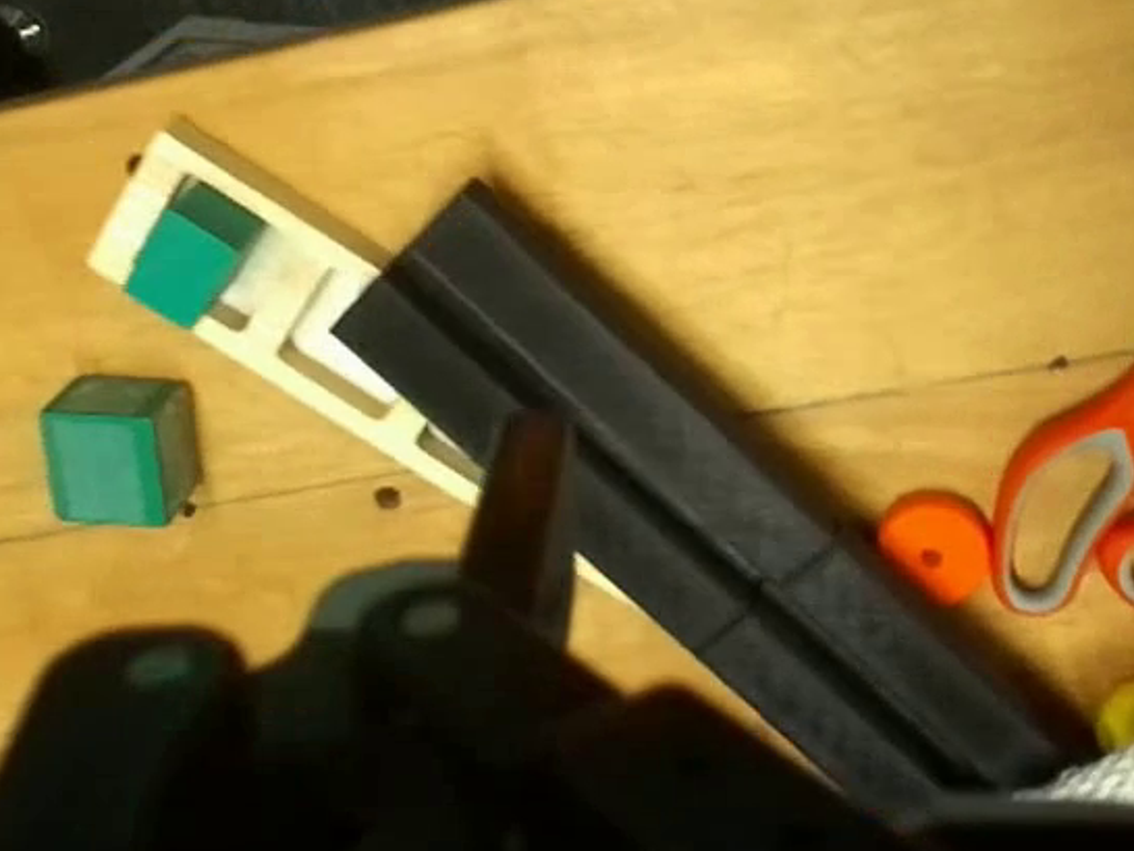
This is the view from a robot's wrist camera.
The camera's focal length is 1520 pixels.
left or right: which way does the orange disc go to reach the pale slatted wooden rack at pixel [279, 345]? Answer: Left.
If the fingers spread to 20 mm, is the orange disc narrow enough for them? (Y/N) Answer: N.
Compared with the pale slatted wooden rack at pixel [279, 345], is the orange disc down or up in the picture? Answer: Down.
